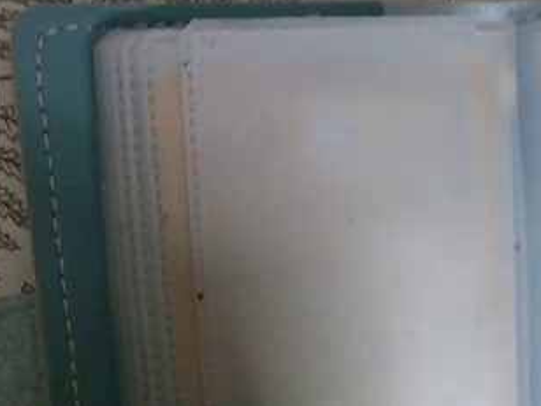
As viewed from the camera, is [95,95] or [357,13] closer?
[95,95]

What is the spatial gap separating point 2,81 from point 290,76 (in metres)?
0.042

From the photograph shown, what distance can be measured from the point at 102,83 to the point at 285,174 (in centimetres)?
2.8

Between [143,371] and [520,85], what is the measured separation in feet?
0.243

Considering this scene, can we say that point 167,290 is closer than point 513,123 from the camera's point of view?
Yes

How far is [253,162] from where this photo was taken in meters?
0.096

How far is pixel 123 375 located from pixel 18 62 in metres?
0.047

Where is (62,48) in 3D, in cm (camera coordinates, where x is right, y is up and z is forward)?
(-2.9, 2.2, 9.5)

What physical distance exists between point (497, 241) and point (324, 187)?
0.033 metres

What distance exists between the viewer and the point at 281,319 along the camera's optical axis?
0.098 m

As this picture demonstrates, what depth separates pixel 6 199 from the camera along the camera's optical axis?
0.322 feet

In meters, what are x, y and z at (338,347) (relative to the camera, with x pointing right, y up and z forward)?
(0.010, -0.021, 0.102)

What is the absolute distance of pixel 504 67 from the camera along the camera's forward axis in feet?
0.366

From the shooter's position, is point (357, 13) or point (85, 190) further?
point (357, 13)

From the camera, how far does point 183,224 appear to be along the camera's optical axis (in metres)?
0.093

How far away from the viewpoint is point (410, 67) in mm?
105

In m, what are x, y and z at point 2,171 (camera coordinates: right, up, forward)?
(-0.039, 0.005, 0.098)

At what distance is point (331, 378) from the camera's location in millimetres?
102

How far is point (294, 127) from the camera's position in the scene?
9.8 centimetres

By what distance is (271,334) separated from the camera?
0.098 m
